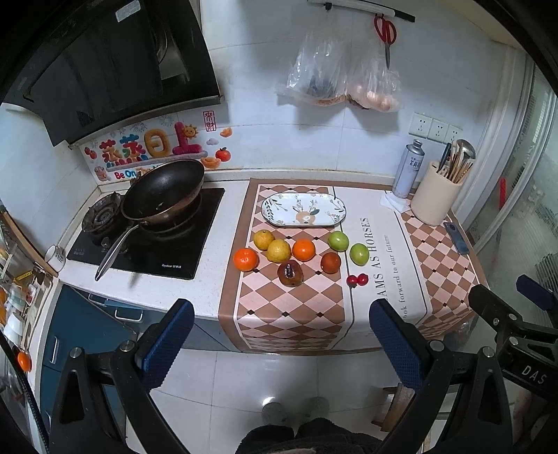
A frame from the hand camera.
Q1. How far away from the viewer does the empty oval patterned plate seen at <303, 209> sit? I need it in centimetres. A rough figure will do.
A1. 69 cm

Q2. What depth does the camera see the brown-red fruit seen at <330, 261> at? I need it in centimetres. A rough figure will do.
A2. 52 cm

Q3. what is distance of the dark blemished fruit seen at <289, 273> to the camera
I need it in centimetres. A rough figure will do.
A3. 49 cm

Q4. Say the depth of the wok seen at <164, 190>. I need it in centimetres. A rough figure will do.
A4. 69 cm

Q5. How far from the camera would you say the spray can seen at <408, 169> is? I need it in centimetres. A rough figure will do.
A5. 65 cm

